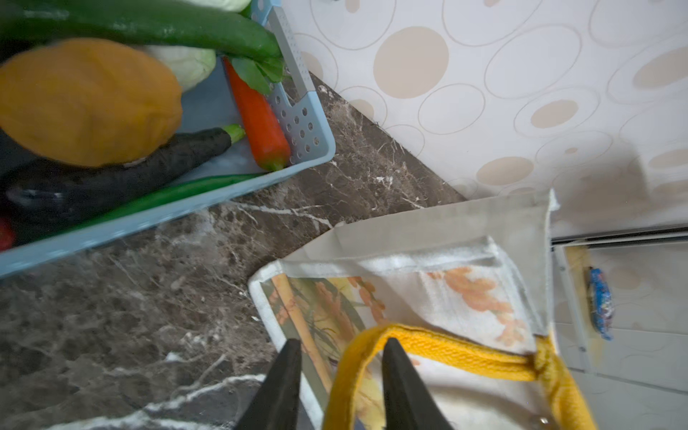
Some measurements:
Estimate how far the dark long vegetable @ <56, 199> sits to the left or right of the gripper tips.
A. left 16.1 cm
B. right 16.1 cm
A

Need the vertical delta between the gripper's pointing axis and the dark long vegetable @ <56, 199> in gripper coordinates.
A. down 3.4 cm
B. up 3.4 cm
B

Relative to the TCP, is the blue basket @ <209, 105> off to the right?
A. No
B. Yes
A

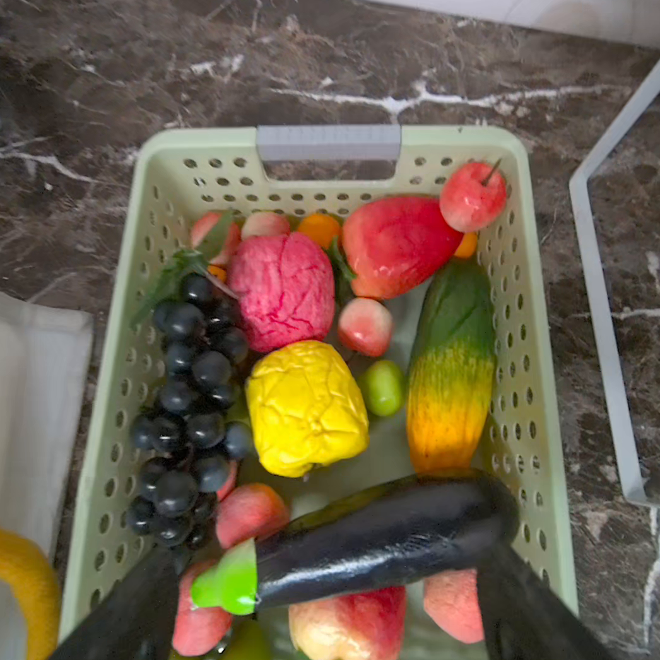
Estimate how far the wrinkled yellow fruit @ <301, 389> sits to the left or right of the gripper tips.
left 1.1 cm

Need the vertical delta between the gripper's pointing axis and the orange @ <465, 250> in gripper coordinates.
up 0.7 cm

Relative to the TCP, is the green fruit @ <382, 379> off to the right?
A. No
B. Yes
B

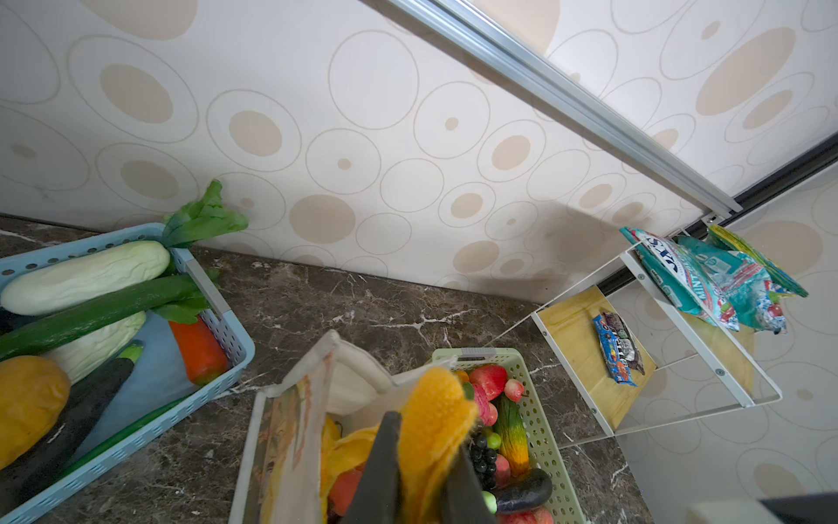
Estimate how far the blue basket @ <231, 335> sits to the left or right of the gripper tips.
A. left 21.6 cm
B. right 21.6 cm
A

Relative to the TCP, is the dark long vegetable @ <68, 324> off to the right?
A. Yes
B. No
B

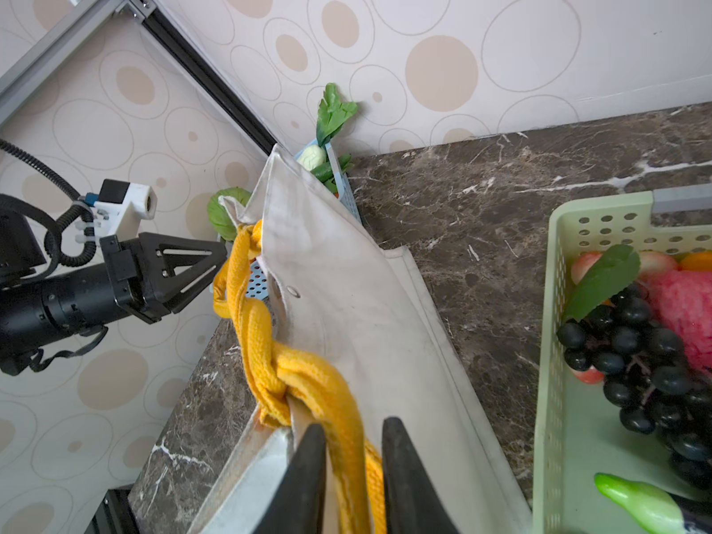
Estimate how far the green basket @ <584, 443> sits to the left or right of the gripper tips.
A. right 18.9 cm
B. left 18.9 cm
A

